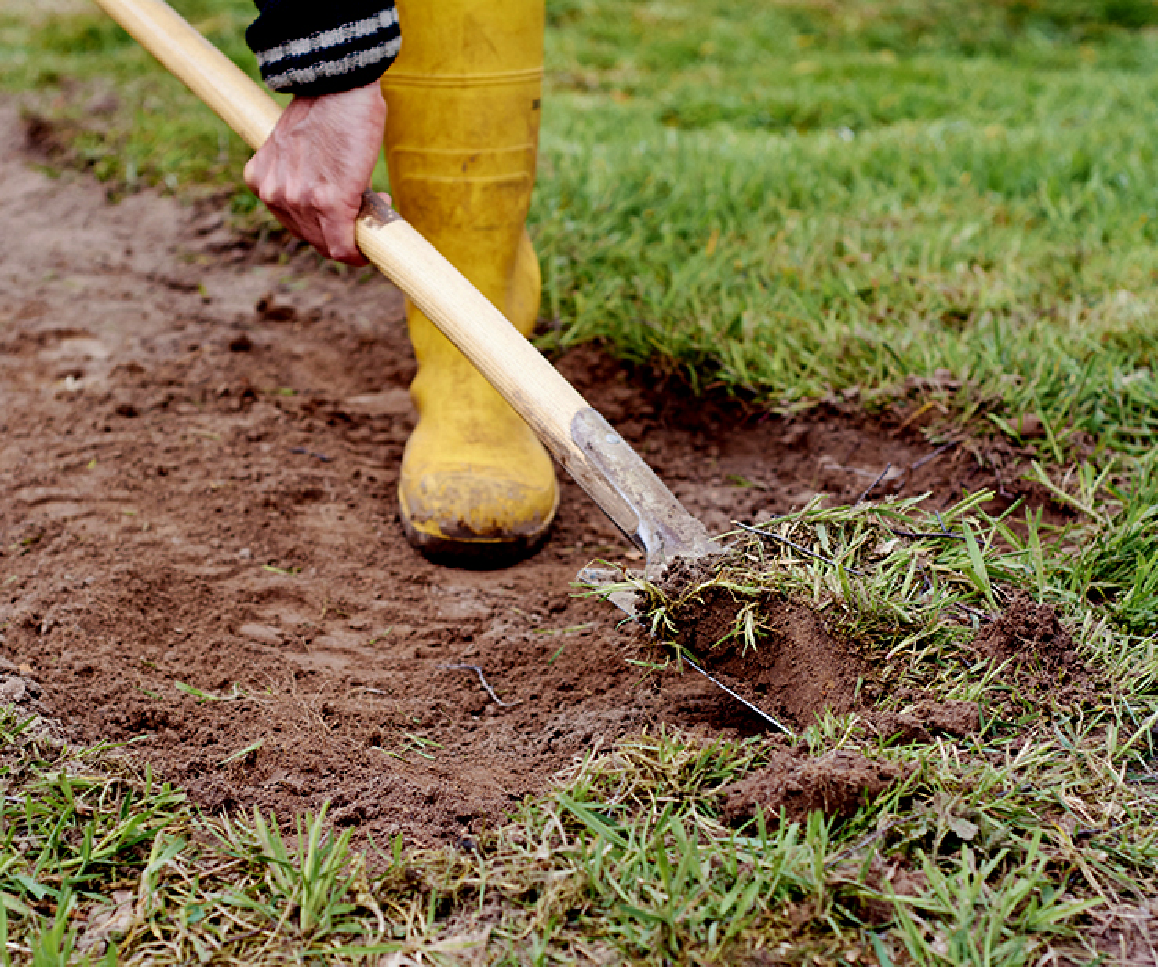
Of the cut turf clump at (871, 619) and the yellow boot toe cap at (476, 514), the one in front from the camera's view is the cut turf clump.
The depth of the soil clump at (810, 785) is 80 cm.
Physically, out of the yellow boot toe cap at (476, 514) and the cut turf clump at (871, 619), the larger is the cut turf clump.
